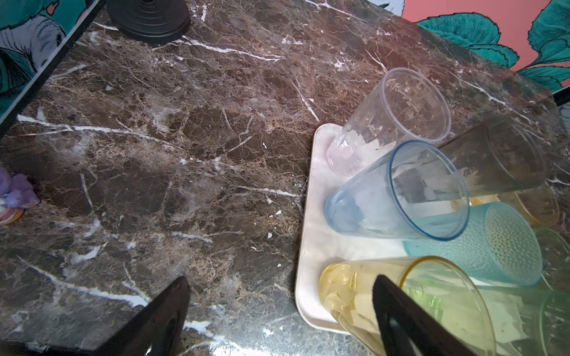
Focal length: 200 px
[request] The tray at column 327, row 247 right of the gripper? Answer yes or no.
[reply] Yes
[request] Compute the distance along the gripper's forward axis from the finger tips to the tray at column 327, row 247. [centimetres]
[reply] 14.0
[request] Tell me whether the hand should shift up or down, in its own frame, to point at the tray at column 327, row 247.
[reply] down
